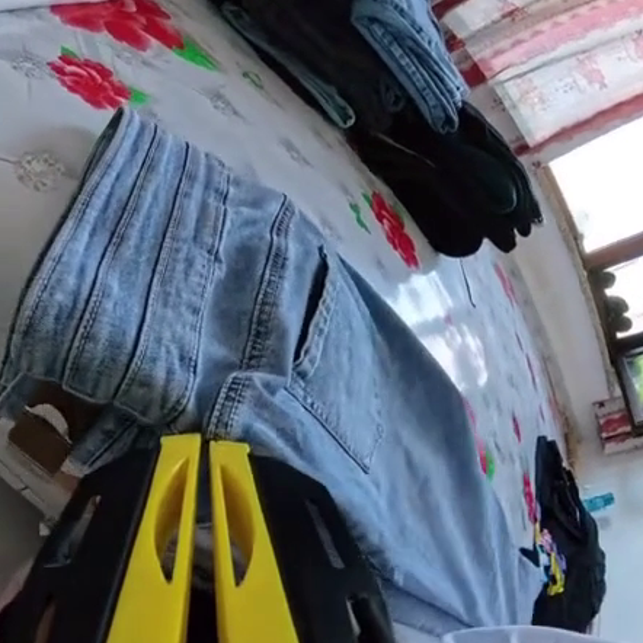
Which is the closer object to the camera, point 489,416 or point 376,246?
point 376,246

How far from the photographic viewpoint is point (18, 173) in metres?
0.266

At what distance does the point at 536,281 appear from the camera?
9.564 ft

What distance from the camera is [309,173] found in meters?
0.711

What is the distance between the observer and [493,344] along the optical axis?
57.93 inches

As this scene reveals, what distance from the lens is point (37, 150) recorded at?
0.286 meters

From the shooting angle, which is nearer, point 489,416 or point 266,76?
point 266,76

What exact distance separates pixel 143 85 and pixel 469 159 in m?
0.813

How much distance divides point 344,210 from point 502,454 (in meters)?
0.808

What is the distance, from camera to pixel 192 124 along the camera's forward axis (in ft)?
1.640

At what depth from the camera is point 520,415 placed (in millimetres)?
1525

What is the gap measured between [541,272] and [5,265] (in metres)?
3.217

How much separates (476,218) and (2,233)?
3.625ft

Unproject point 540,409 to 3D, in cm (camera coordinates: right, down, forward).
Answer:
(124.2, 40.6, 214.0)

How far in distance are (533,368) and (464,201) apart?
1.597 m

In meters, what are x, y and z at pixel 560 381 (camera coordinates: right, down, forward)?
(2.020, 0.369, 3.190)

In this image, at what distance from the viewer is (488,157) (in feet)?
3.331

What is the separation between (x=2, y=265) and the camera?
0.250 m

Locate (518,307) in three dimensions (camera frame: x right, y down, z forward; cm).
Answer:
(129.6, -14.8, 263.0)

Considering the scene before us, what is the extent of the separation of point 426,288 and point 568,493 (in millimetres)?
1184
